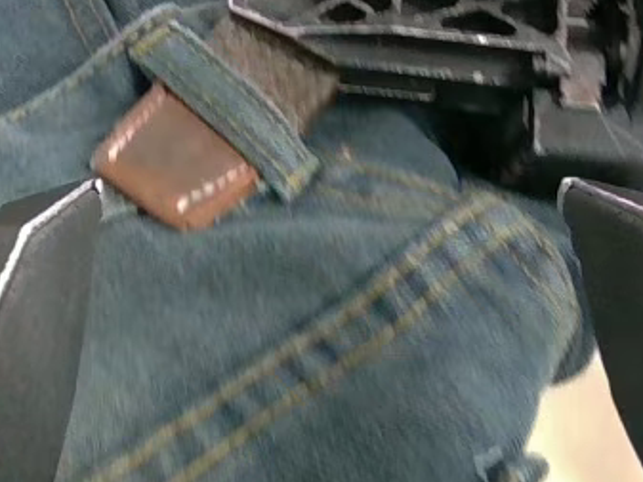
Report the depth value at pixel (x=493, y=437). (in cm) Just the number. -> 14.3
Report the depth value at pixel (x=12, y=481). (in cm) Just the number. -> 7.0
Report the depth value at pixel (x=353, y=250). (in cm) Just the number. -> 15.5
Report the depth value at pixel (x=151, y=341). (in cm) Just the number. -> 13.7
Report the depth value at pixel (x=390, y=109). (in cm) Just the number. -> 17.8
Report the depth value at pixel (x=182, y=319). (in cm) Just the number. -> 14.1
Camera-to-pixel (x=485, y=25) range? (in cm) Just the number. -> 16.4
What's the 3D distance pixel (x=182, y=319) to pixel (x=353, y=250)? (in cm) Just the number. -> 3.7
